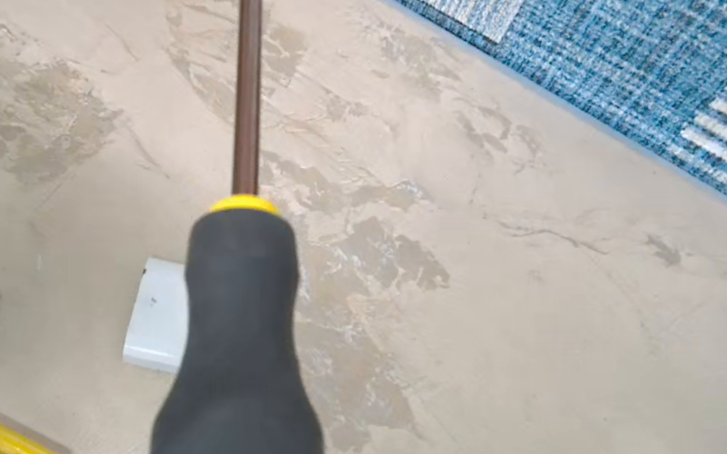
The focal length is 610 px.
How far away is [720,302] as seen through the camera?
1.398 feet

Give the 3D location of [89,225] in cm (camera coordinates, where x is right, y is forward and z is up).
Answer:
(-15.2, 31.7, 0.1)

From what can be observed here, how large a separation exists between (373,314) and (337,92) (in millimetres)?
160

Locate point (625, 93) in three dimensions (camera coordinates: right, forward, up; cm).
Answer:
(18.5, 51.1, 9.1)

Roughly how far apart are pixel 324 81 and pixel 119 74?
140 millimetres

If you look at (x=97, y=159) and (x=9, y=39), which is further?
(x=9, y=39)

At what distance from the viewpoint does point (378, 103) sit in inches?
17.20

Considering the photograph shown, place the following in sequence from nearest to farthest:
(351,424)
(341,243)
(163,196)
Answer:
1. (351,424)
2. (163,196)
3. (341,243)

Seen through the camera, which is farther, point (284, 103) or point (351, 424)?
point (284, 103)

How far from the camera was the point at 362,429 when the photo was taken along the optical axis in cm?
30.7

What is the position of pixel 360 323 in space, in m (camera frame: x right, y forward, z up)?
(-0.005, 0.339, -0.049)

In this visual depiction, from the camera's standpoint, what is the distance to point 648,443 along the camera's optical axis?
35.6 cm

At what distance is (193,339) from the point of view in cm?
8.1

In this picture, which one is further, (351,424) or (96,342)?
(351,424)

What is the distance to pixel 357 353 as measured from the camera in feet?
1.078

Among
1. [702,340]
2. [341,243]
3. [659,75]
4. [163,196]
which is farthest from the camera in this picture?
[659,75]

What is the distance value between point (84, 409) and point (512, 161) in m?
0.309

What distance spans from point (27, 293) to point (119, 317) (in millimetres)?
49

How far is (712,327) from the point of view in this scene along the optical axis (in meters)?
0.414

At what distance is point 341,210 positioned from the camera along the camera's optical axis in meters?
0.377

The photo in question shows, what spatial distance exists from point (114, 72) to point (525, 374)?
0.985 ft

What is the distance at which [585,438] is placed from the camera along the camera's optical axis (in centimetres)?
34.5

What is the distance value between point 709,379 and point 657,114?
0.196 metres
